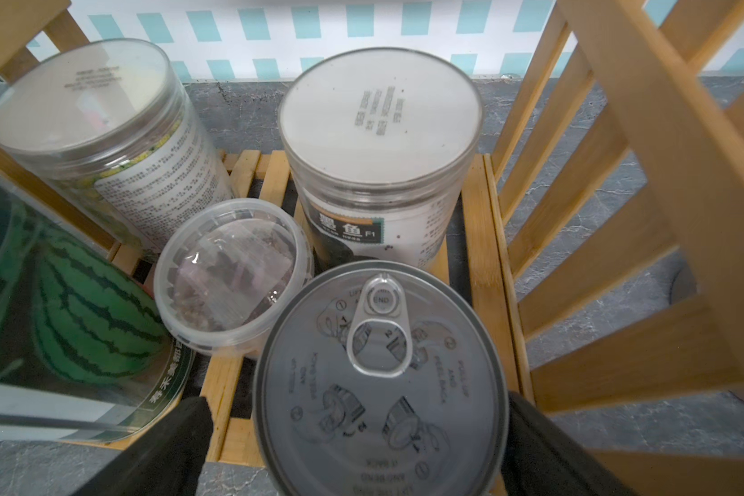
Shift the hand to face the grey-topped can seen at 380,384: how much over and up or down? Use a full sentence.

The horizontal and vertical correction to target the grey-topped can seen at 380,384 is 0.9 centimeters to the right and 1.1 centimeters up.

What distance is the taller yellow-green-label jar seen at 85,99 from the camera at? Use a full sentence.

In camera coordinates, the taller yellow-green-label jar seen at 85,99 has a depth of 14.7 centimeters.

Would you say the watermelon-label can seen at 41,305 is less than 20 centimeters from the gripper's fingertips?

yes

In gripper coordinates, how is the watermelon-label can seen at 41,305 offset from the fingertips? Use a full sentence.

It's 10.0 centimeters to the left, 2.9 centimeters up and 1.6 centimeters forward in the gripper's frame.

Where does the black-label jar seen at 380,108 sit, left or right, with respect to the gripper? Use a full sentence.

Compared with the jaws, the black-label jar seen at 380,108 is off to the right.

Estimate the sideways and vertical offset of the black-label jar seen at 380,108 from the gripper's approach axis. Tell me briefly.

Move 1.2 centimeters to the right and 8.0 centimeters up.

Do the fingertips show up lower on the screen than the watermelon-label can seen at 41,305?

Yes.

